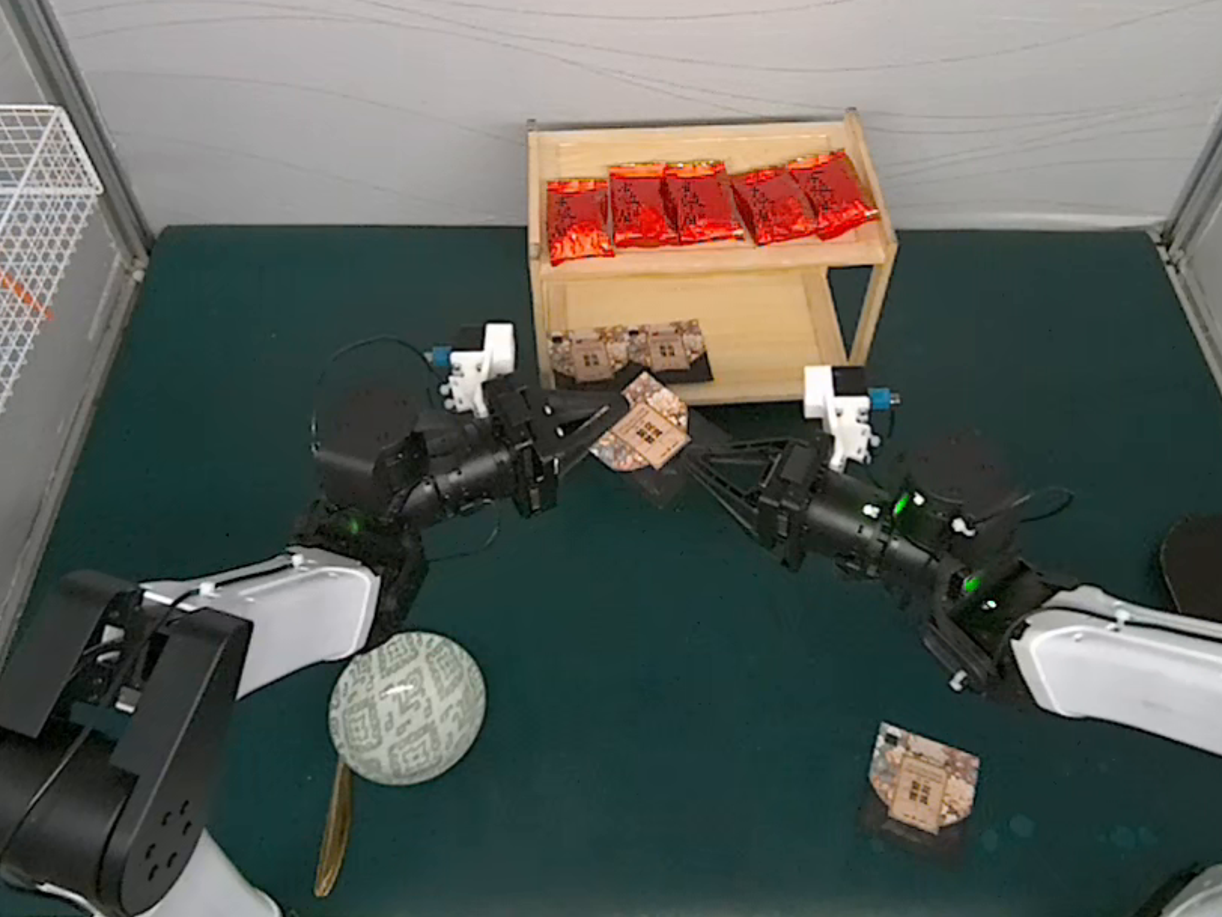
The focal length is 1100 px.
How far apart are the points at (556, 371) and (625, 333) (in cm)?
8.5
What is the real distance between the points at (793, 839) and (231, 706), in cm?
49.8
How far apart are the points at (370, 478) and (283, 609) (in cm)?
11.3
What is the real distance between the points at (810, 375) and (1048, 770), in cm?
37.3
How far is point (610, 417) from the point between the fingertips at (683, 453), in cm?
6.1
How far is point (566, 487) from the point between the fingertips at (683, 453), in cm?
8.8
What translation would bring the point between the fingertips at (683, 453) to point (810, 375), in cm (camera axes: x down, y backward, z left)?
-5.6, -1.0, -9.3
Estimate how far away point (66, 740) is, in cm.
48.0
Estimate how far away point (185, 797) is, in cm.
47.5
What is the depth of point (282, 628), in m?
0.581
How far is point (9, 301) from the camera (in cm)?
70.1
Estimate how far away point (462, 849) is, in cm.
82.5
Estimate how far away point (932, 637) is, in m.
0.688
